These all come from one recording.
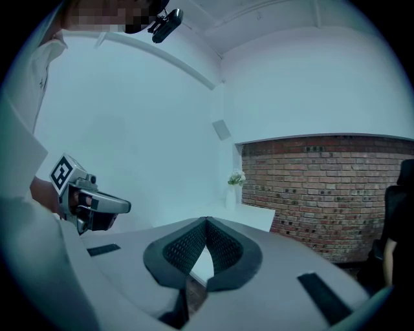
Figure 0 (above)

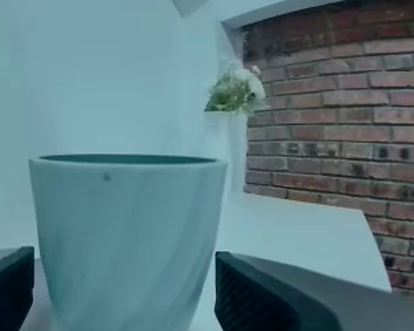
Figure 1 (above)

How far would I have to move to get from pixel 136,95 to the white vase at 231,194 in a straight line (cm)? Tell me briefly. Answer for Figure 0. The direct distance between pixel 136,95 and the white vase at 231,194 works out to 102.8 cm.
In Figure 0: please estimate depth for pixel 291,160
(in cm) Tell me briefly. Pixel 291,160 sits 76.5 cm from the camera.
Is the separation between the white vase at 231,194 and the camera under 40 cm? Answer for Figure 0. no
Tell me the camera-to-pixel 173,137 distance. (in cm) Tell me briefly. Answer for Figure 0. The depth of pixel 173,137 is 68.8 cm.
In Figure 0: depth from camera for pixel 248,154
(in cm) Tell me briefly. Relative to the camera, pixel 248,154 sits at a depth of 107.3 cm.
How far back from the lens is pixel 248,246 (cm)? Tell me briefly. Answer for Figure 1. The camera is separated from pixel 248,246 by 33.2 cm.
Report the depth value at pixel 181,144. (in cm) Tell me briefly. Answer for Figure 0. Pixel 181,144 is at a depth of 74.3 cm.
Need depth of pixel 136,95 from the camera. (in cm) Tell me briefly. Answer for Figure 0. The camera sees pixel 136,95 at a depth of 46.5 cm.
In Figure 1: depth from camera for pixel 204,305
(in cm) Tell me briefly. Looking through the camera, pixel 204,305 is about 17.9 cm away.
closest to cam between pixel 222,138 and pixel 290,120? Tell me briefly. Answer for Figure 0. Looking at pixel 222,138 and pixel 290,120, what sits nearer the lens is pixel 290,120.
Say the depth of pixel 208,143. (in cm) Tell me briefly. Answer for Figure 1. The camera is separated from pixel 208,143 by 54.6 cm.
